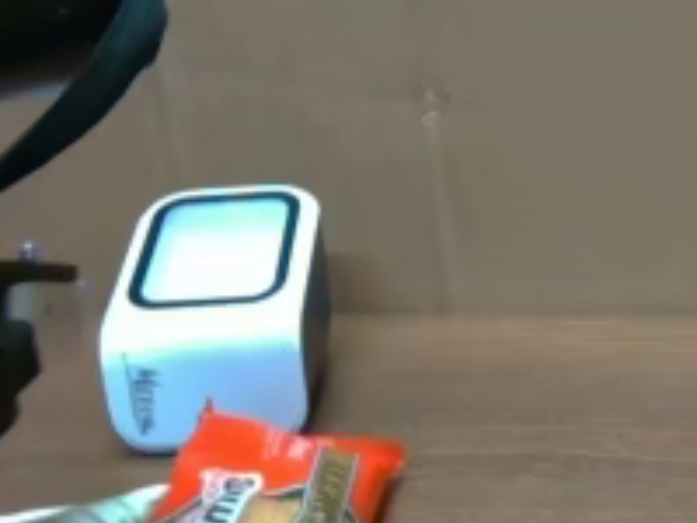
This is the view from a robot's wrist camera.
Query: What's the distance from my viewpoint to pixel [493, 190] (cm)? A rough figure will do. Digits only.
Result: 64
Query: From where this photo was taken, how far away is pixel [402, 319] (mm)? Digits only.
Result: 673
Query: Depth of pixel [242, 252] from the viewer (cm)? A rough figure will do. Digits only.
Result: 57
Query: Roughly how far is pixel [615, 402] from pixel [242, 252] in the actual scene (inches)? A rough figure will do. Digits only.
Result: 8
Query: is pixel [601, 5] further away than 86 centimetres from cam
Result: no
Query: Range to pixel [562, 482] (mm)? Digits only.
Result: 478
